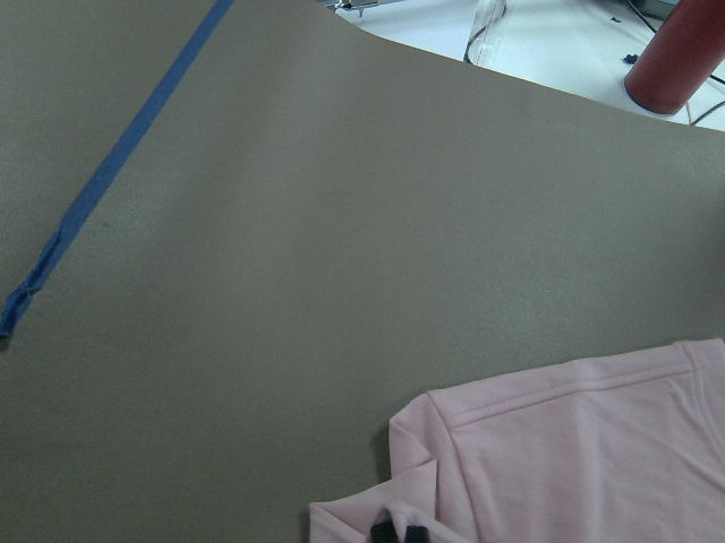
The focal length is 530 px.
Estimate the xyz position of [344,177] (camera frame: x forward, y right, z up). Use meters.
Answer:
(0.276, -0.010, 0.051)

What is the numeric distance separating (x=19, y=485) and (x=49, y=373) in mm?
40

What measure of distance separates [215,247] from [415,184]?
0.109 m

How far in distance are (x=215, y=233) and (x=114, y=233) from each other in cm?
4.3

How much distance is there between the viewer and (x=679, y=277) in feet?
0.913

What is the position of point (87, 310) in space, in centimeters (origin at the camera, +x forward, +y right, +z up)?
(21.5, -11.2, -1.5)

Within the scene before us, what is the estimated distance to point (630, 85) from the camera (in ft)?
1.754

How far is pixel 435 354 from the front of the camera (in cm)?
23.1

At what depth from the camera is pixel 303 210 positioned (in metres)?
0.260

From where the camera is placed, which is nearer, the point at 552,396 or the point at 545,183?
the point at 552,396

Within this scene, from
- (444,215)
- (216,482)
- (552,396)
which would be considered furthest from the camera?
(444,215)

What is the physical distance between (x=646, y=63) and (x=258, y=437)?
523 mm

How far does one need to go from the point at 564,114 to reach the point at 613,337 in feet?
0.511

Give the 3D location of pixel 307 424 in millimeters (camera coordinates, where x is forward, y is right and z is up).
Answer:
(205, -22, -59)

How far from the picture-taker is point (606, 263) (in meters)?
0.275

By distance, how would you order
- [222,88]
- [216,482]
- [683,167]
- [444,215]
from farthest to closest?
[683,167] → [222,88] → [444,215] → [216,482]

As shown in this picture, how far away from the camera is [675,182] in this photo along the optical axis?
317 mm

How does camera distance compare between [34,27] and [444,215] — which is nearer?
[444,215]

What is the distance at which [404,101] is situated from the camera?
0.315 meters

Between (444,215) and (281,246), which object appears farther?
(444,215)

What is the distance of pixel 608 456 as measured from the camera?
0.713 ft

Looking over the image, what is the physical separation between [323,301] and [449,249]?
7.1 centimetres

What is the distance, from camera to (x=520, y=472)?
0.208m
